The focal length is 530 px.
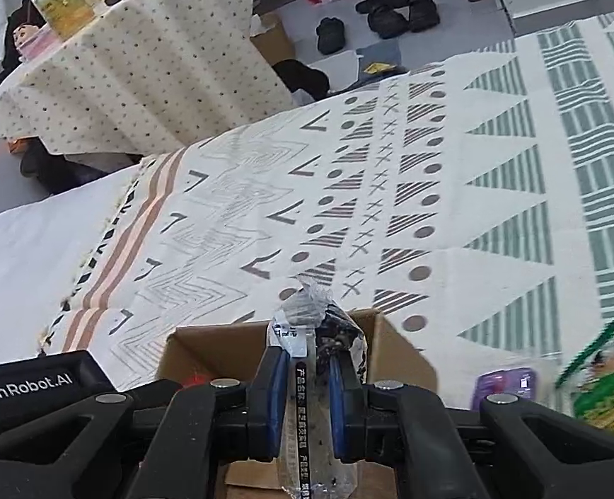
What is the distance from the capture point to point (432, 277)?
398mm

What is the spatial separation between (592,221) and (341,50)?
1.781 meters

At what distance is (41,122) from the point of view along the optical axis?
0.873 m

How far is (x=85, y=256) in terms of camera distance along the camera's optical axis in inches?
28.92

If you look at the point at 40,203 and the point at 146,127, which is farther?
the point at 40,203

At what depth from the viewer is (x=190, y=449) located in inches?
2.84

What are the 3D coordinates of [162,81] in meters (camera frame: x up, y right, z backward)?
(0.300, -0.261, -0.893)

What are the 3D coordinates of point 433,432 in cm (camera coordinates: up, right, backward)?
(-2.9, 2.0, -8.0)

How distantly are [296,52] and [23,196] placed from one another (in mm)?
1260

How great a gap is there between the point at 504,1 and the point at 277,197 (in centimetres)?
127.4

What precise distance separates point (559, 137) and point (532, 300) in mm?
185

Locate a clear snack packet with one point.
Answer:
[311, 333]

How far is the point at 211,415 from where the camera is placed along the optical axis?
84 mm

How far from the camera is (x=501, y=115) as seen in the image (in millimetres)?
502

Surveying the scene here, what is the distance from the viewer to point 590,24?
51.9cm

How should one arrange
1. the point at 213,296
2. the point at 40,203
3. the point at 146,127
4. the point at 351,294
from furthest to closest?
1. the point at 40,203
2. the point at 146,127
3. the point at 213,296
4. the point at 351,294

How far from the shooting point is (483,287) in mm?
368

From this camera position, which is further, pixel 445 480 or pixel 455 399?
pixel 455 399
